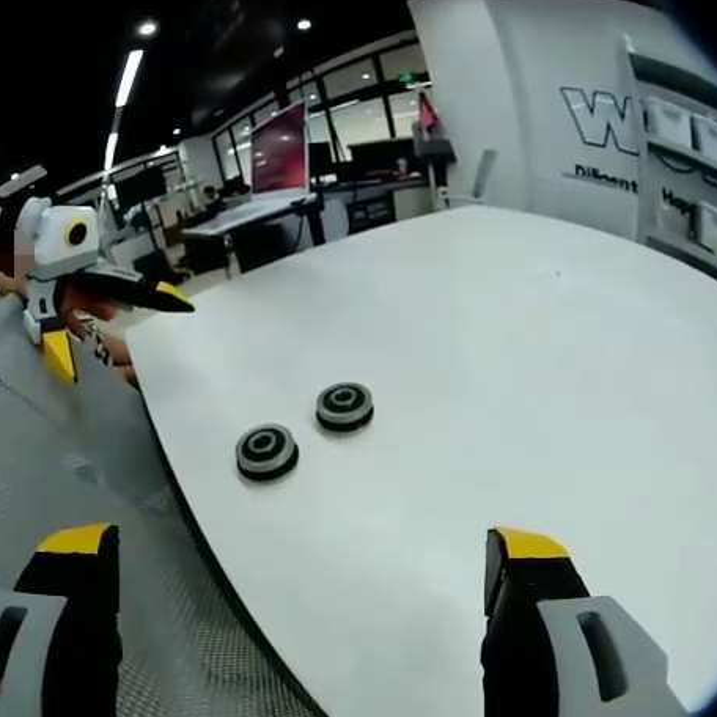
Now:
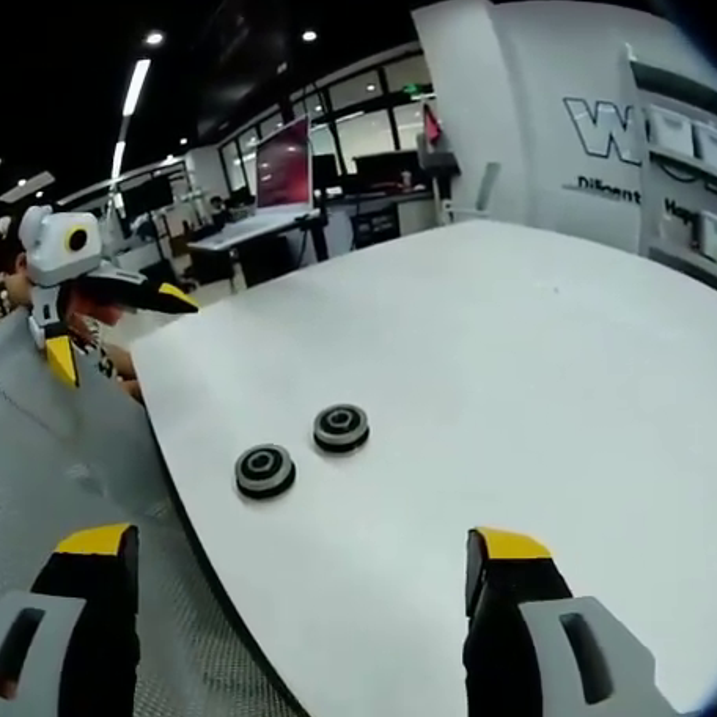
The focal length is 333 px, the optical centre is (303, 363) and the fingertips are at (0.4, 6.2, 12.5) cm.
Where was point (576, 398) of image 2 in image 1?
[580, 381]
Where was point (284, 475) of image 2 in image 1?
[286, 456]
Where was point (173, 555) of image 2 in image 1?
[171, 546]
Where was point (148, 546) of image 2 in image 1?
[146, 537]
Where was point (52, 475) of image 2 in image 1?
[46, 464]
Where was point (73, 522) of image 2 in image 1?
[64, 514]
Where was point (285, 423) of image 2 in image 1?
[285, 405]
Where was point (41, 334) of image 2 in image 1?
[37, 327]
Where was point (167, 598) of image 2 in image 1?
[164, 591]
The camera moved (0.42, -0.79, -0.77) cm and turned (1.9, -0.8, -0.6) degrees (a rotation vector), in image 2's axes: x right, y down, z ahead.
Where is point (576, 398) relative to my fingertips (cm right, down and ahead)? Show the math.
Same point in image 1: (580, 381)
Lens distortion: too large to triangulate
Depth ≈ 22.2 cm
Right of the camera ≈ 24.3 cm
Down from the camera ≈ 3.1 cm
From the fingertips = (right, down, depth) - fingertips = (24.3, 3.1, 22.2) - (0.4, 6.2, 12.5) = (23.9, -3.1, 9.7) cm
Between the fingers? no
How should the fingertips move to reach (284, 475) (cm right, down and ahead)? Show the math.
Same point in image 1: (286, 456)
Lens distortion: small
With the camera's turn undone = (286, 456) rotated by (-1.9, 0.8, 0.6) degrees = (289, 468)
Disparity in y = 468 - 475 = -7 px, too small to triangulate
Depth ≈ 22.1 cm
Right of the camera ≈ -1.3 cm
Down from the camera ≈ 7.7 cm
From the fingertips = (right, down, depth) - fingertips = (-1.3, 7.7, 22.1) - (0.4, 6.2, 12.5) = (-1.7, 1.5, 9.6) cm
Between the fingers? no
